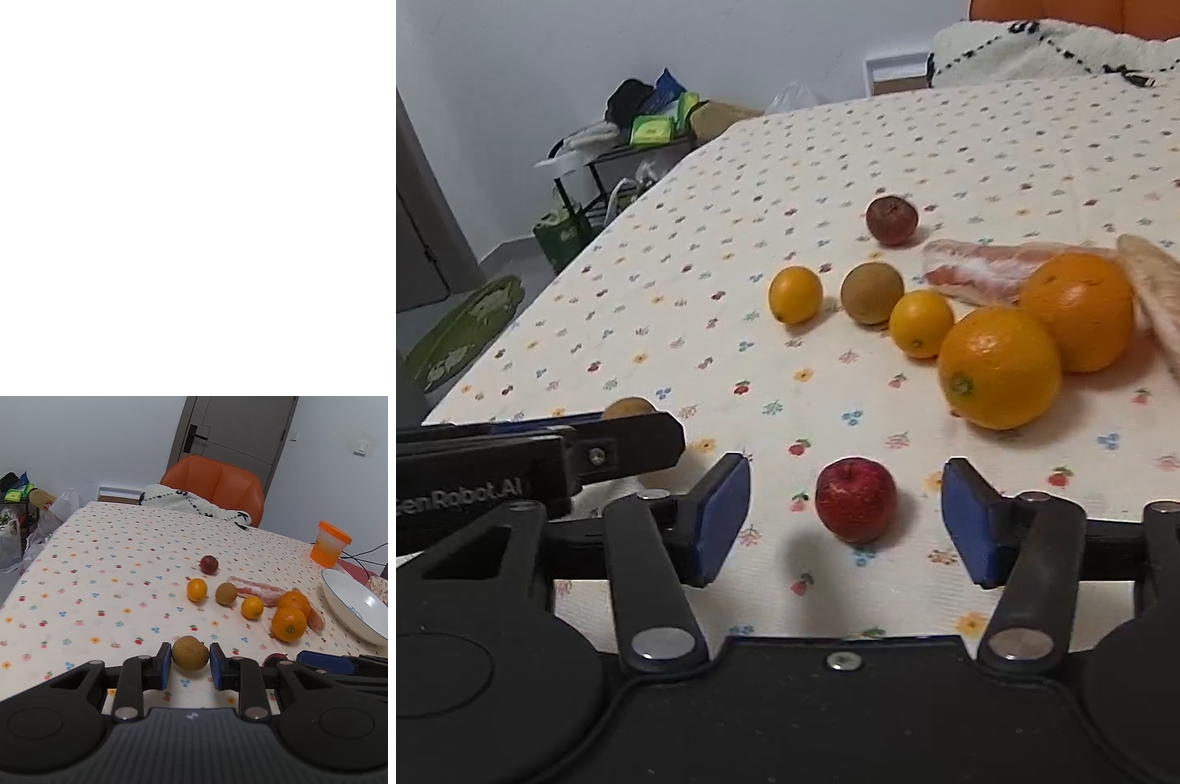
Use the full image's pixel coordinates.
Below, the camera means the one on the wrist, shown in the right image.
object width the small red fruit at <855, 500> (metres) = 0.023
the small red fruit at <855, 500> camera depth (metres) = 0.163
